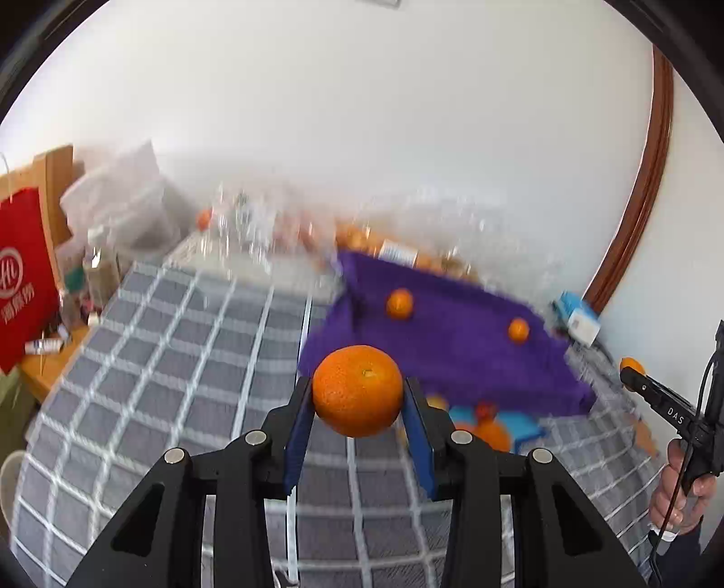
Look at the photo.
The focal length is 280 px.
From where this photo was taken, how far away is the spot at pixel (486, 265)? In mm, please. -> 463 mm.
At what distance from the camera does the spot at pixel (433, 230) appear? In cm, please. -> 46.4 cm.
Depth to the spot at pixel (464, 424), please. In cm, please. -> 22.9 cm.
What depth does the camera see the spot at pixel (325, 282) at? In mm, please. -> 313 mm.
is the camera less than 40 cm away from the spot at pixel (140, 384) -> Yes.
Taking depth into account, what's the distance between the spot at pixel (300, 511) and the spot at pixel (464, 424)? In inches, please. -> 6.4 in.
